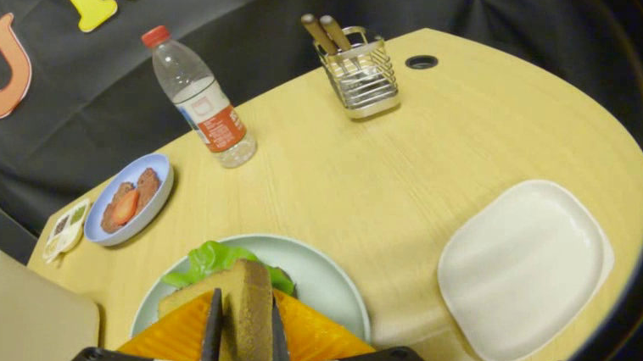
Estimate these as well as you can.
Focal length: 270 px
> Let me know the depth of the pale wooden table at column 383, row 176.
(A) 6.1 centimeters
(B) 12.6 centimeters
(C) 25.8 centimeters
(C)
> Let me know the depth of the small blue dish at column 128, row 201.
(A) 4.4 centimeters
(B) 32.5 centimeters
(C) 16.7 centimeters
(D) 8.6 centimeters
(B)
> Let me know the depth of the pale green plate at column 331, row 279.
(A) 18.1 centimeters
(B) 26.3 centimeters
(A)
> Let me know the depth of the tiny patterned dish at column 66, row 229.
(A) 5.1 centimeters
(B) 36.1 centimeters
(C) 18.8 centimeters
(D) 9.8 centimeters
(B)
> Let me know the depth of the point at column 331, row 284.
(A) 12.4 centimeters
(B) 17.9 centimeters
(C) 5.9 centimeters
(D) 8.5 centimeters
(B)
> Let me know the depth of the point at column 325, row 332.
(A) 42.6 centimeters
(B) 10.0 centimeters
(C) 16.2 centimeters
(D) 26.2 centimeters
(B)
